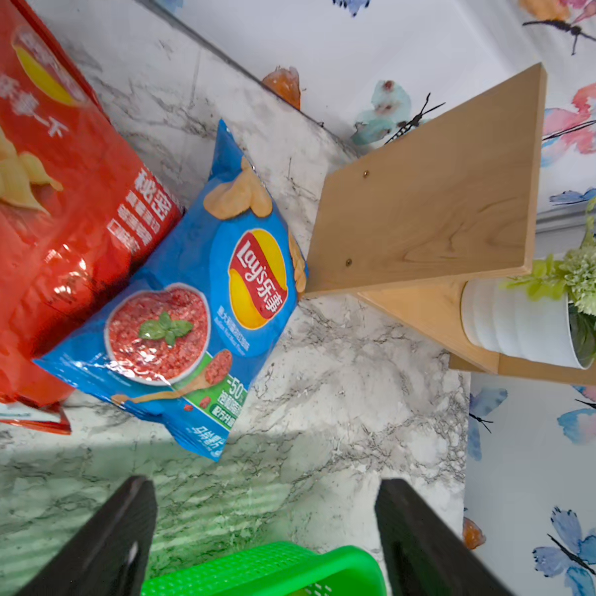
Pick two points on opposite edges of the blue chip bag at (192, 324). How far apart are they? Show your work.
Physical size ≈ 18.6 cm
Edges: (126, 410), (279, 212)
Apparent size = √((279 - 126)² + (410 - 212)²) = 250 px
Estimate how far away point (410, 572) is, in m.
0.080
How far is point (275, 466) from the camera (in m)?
0.362
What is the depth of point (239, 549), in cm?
33.5
